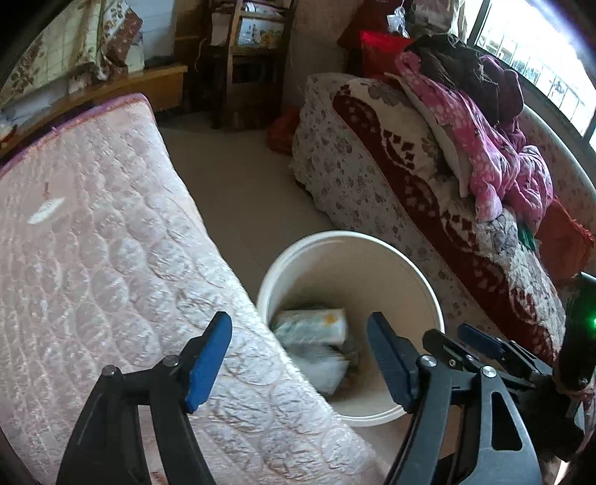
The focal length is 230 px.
Give me the direct distance from the spot at pixel (333, 369) to the spot at pixel (197, 117).
1. 42.3 centimeters 2. 21.9 centimeters 3. 156.9 centimeters 4. 81.4 centimeters
Answer: 3
Find the depth of the spot at pixel (167, 144).
1. 14.4 centimeters 2. 51.7 centimeters 3. 27.3 centimeters 4. 98.0 centimeters
Answer: 4
Which one is farther, camera-wise: the spot at pixel (333, 369) or the spot at pixel (197, 117)?
1. the spot at pixel (197, 117) 2. the spot at pixel (333, 369)
Answer: 1
Where along the depth axis is the spot at pixel (380, 418), counting from the camera?
1. 19.3 centimeters 2. 10.8 centimeters
Answer: 1
Verify: the spot at pixel (317, 224) has smaller depth from the camera than the spot at pixel (178, 294).
1. Yes 2. No
Answer: 2
What's the depth to the spot at pixel (330, 200)?
1. 139.3 centimeters 2. 79.3 centimeters 3. 430.0 centimeters 4. 244.7 centimeters
Answer: 2
I'm wondering how far the spot at pixel (167, 144) is from the spot at pixel (178, 294).
1. 225.6 centimeters 2. 417.9 centimeters 3. 121.8 centimeters 4. 65.7 centimeters
Answer: 3
